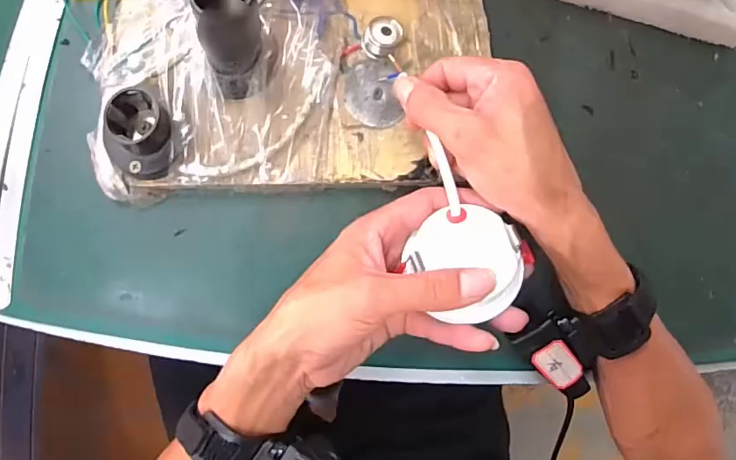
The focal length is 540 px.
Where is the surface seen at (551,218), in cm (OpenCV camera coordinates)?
(10.2, -0.5, 28.7)

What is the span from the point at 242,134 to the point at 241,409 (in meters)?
0.169

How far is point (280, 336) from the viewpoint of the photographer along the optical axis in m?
0.283

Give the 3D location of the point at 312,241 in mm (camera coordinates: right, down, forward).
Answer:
(-36, 8, 355)

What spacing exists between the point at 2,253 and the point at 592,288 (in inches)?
15.72

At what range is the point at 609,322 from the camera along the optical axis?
29.7 cm

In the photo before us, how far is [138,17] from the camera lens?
0.324 meters

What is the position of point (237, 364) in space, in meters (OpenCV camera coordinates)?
(-0.073, 0.077, 0.293)

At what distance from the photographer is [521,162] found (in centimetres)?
28.0

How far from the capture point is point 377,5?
0.358 meters

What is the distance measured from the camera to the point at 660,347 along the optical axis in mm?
309

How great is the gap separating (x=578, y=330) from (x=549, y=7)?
253 mm

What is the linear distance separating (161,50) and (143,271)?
0.148 m

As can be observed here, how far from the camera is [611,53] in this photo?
0.397m

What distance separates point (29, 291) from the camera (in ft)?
1.076

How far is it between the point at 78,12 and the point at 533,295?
1.309 ft

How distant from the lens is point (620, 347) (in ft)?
0.994
